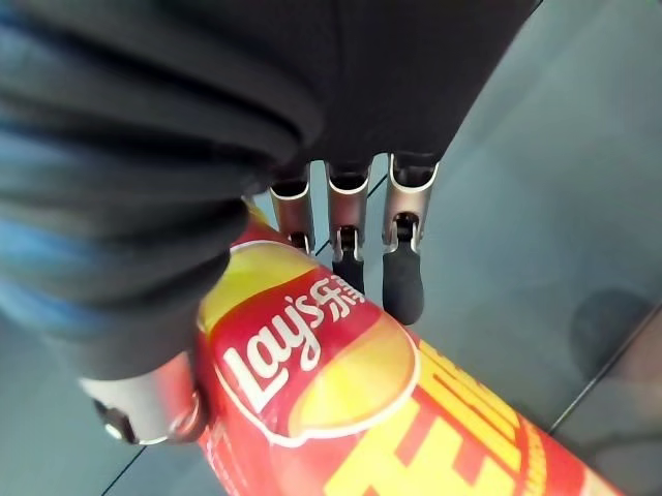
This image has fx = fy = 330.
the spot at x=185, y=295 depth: 0.065 m.
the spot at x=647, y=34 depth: 0.260 m.
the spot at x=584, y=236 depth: 0.265 m.
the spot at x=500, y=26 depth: 0.057 m.
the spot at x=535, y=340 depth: 0.268 m.
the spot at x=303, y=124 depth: 0.067 m.
